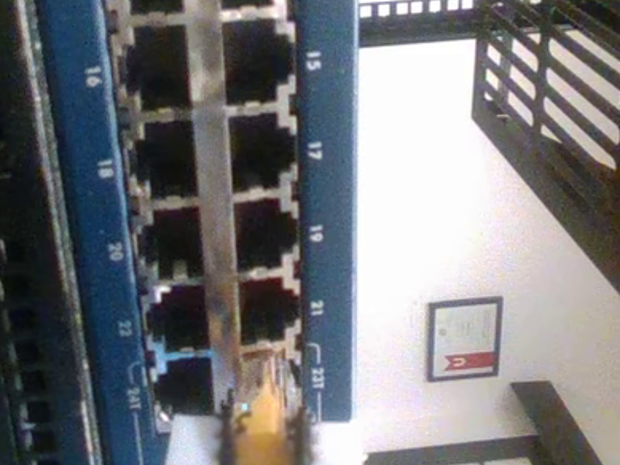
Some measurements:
The spot at pixel (145, 93) is at a depth of 142 mm.
Relative to the camera, the blue switch located at (325, 168) sits at a depth of 148 mm.
The spot at pixel (15, 367) and the spot at pixel (254, 464) differ in depth, and the closer of them is the spot at pixel (254, 464).
Of the two, the spot at pixel (604, 21) and the spot at pixel (99, 389), the farther is the spot at pixel (604, 21).
Taking depth into account, the spot at pixel (15, 367) and the spot at pixel (203, 99) are 48 mm apart.
Measured from the camera, the spot at pixel (110, 145) is 140 mm away.
The spot at pixel (254, 464) lies at a distance from the blue switch located at (325, 168) of about 48 mm.
The range from the camera to the spot at pixel (203, 99) is 140 mm.
